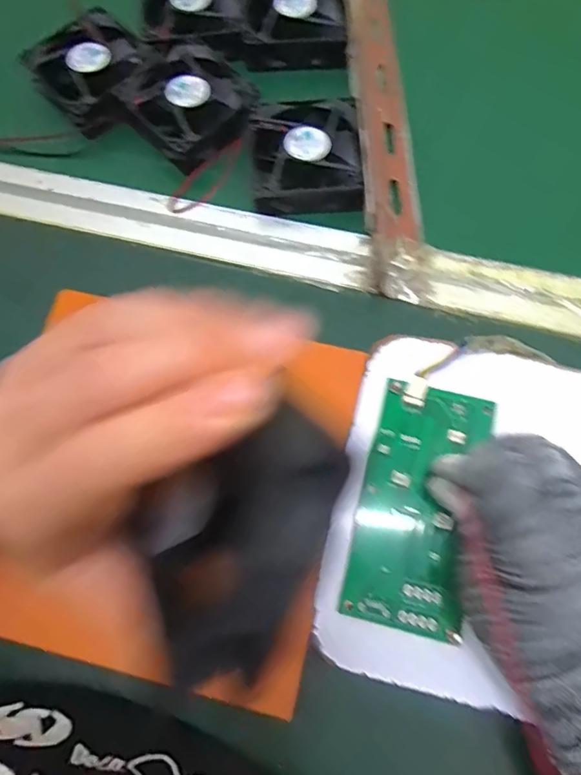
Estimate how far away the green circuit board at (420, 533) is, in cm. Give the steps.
Edges: (442, 389), (398, 629)
Real size: about 13.7 cm
Size in the image = sqrt((442 - 398)^2 + (629 - 389)^2) = 244 px
Focal length: about 510 px
Depth = focal length * real size / size in the image = 510 * 13.7 / 244 = 28.6 cm
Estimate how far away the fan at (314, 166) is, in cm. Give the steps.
Edges: (306, 100), (306, 214)
Real size: about 8.2 cm
Size in the image = 214 - 100 = 114 px
Depth = focal length * real size / size in the image = 510 * 8.2 / 114 = 36.7 cm
